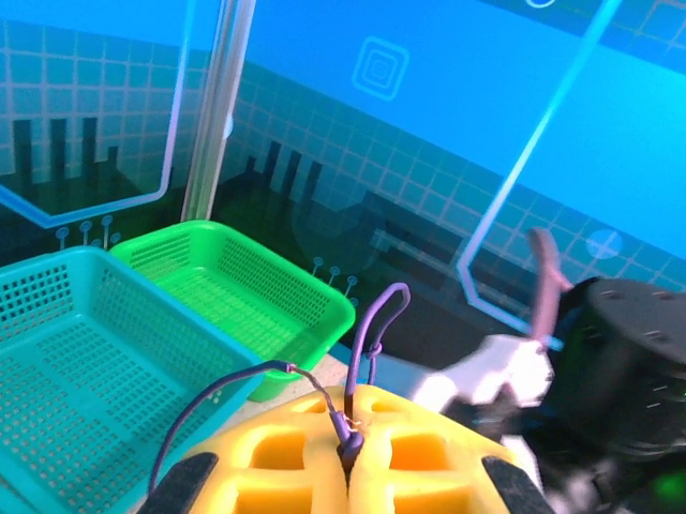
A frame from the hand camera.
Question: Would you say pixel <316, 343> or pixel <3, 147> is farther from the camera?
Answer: pixel <316, 343>

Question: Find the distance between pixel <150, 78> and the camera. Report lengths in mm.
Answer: 606

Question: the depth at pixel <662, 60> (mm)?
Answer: 485

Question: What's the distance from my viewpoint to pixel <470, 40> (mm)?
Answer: 557

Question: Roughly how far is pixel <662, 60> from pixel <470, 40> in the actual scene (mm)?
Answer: 225

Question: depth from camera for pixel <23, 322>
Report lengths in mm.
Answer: 561

